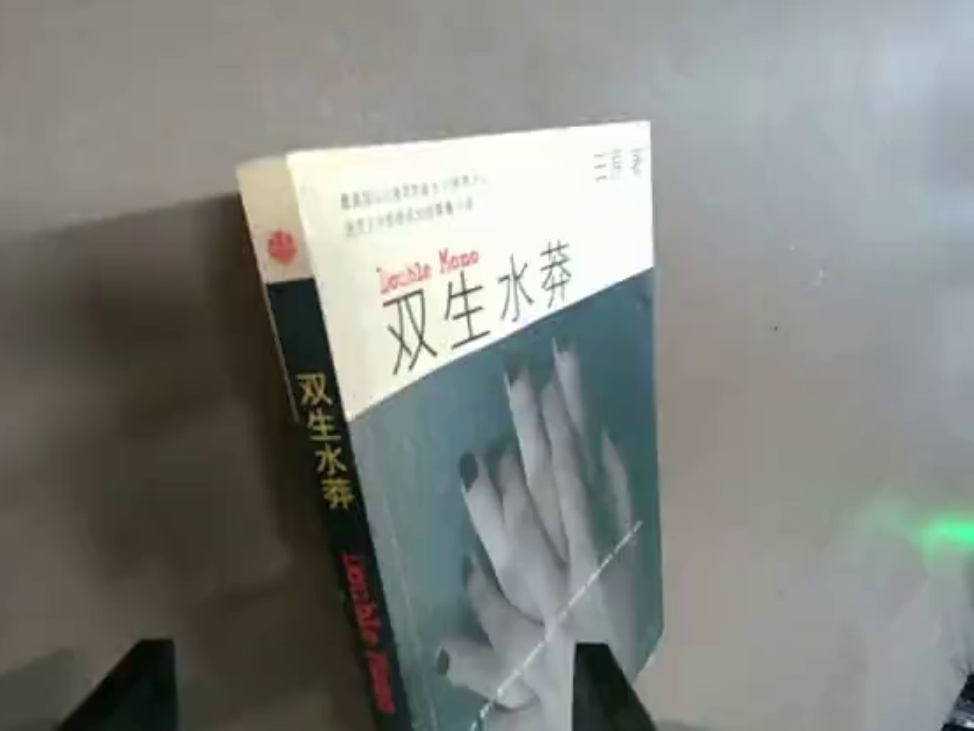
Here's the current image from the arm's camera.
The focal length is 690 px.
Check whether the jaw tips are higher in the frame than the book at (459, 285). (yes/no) No.
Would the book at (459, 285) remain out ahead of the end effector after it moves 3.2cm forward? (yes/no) No.
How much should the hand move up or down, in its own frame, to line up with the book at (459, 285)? 8.4cm up.
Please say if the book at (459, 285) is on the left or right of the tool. Right.
